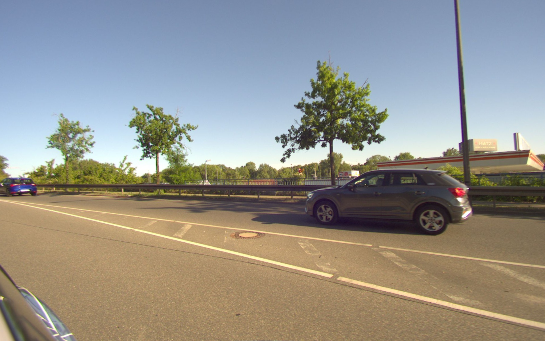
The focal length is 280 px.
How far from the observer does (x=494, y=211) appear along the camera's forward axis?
5.79 meters

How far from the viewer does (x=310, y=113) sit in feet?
45.8

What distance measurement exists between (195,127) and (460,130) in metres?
16.9

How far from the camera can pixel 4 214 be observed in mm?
11075

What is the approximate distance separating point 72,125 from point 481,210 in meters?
30.1

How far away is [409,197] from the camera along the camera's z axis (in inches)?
262

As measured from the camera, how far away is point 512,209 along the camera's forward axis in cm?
568

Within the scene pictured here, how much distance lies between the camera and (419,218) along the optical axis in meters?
6.58

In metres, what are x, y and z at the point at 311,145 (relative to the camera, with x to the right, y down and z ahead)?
(2.16, -1.15, 14.30)

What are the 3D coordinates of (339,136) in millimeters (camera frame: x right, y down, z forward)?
(3305, -1513, 13227)

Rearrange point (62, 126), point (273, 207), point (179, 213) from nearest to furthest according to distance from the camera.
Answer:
point (179, 213) → point (273, 207) → point (62, 126)

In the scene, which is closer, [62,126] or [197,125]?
[197,125]

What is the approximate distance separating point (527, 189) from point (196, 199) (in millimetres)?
14111

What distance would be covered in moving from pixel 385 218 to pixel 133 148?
705 inches

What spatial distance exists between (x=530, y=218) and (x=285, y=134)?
33.3 feet

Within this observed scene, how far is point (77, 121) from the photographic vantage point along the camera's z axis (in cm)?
2612

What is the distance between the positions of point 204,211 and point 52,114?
21501 mm

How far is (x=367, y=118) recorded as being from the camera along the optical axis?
11964 mm

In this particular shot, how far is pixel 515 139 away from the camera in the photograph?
689 inches

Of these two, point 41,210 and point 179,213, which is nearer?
point 179,213

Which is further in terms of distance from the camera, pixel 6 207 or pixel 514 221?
pixel 6 207

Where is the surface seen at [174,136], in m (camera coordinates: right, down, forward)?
(-7.01, -2.39, 21.12)

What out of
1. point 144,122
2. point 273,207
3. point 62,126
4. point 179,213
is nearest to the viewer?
point 179,213
